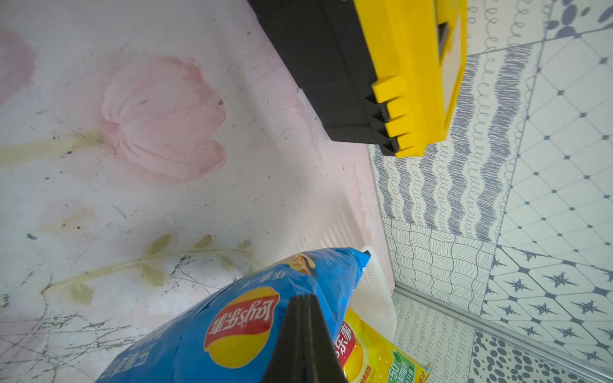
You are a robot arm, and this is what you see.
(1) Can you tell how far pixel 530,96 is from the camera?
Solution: 32.4 cm
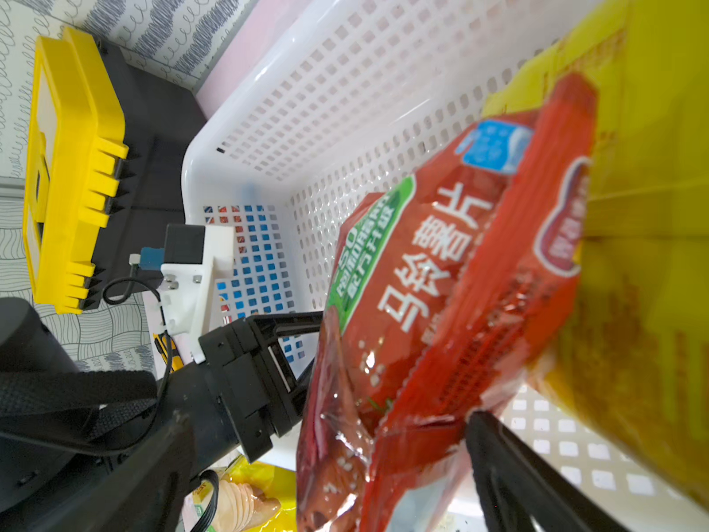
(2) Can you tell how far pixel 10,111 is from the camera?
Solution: 39.8 cm
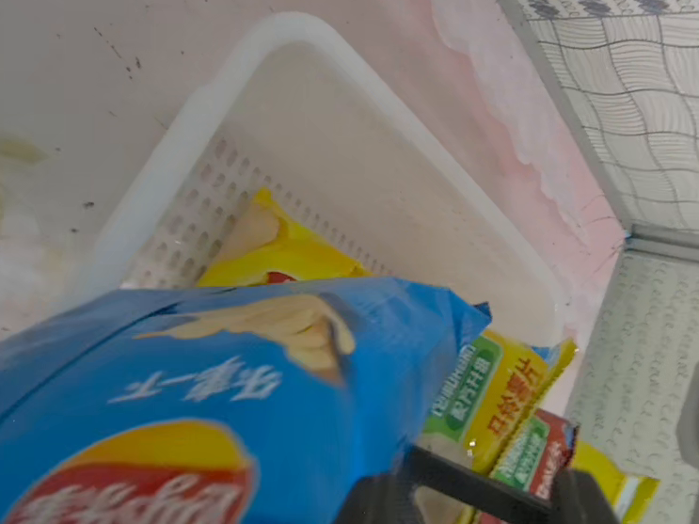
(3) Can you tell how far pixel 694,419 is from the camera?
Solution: 20.8 cm
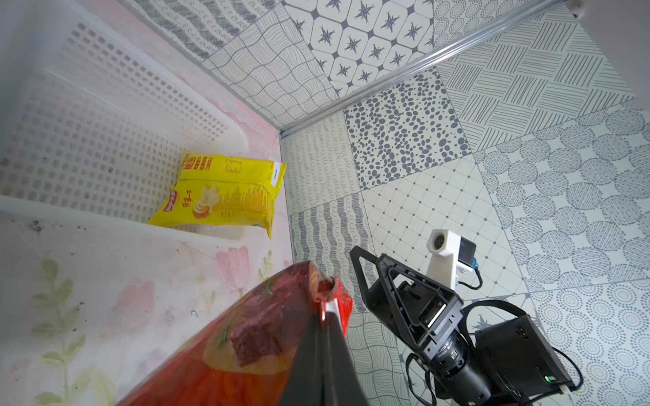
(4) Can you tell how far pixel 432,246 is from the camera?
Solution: 30.8 cm
